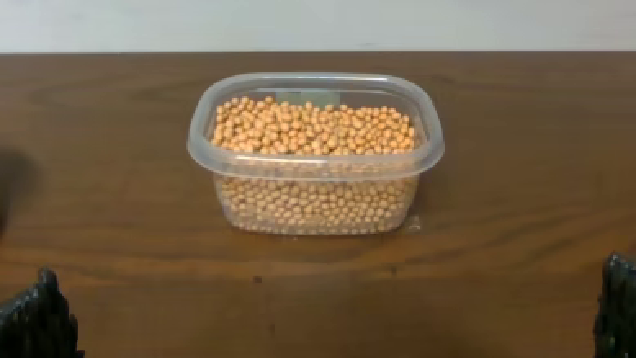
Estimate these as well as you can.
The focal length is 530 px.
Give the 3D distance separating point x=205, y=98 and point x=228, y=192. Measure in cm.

roughly 7 cm

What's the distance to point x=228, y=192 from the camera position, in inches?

roughly 13 in

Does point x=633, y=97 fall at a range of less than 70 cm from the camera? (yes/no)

yes

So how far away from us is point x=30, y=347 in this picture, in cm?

roughly 9 cm

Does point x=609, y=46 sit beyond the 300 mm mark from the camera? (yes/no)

yes

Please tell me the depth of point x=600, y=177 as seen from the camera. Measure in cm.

roughly 41 cm

